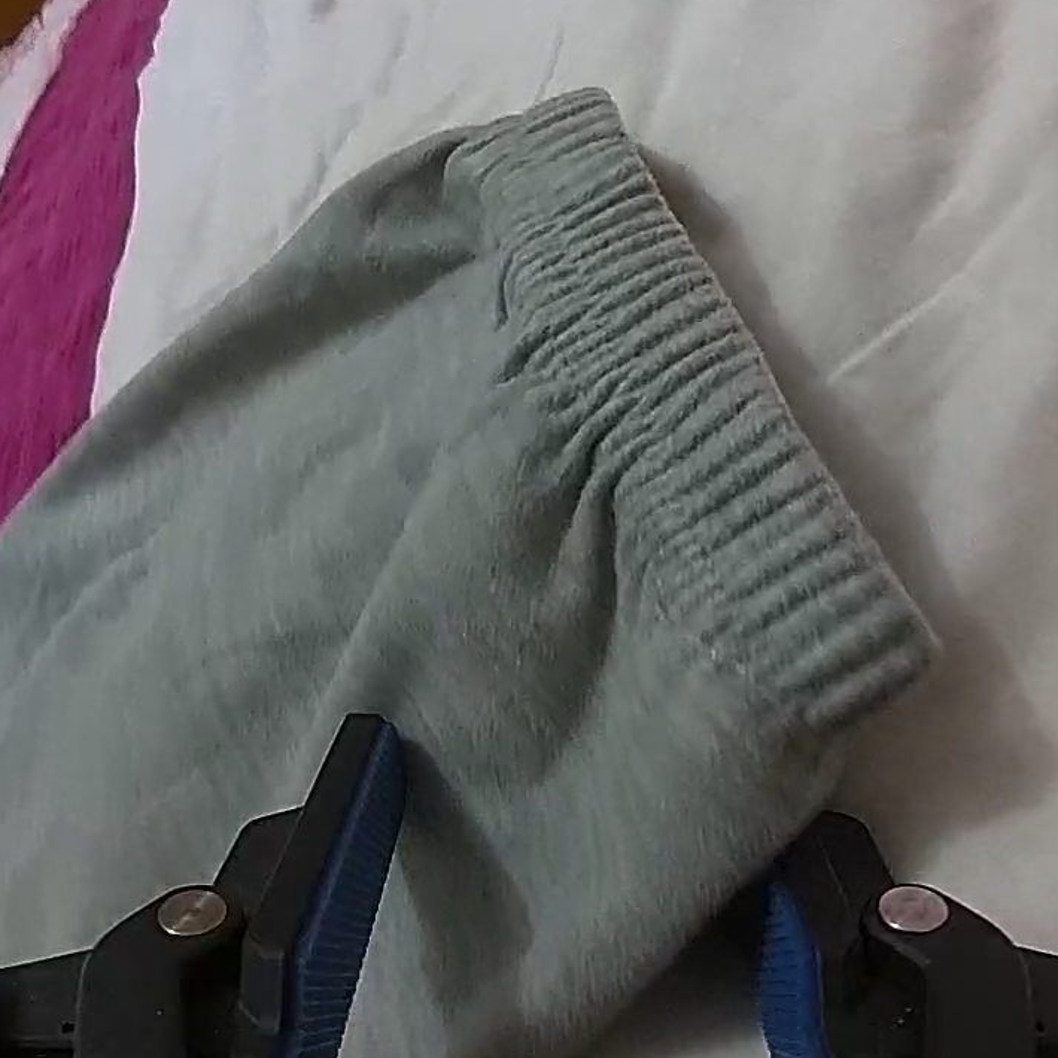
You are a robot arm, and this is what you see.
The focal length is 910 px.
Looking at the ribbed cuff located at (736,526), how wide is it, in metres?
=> Best guess: 0.024 m.
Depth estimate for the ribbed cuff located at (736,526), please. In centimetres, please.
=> Close to 10.1 cm.
